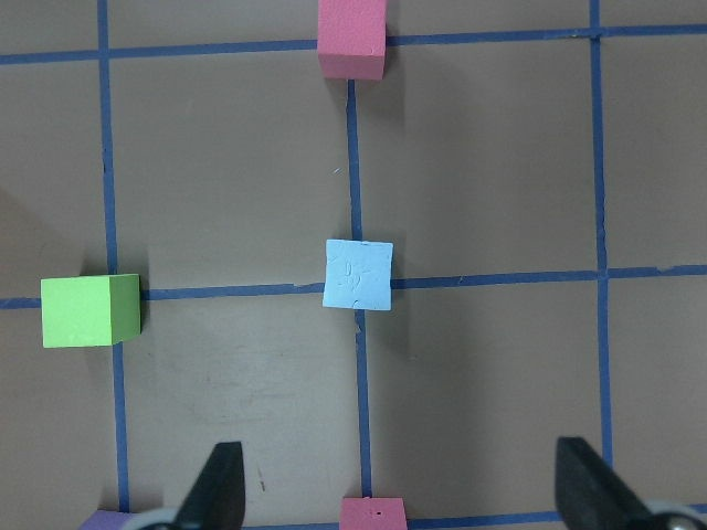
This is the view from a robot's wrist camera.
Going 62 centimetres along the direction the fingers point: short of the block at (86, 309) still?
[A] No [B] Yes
[A]
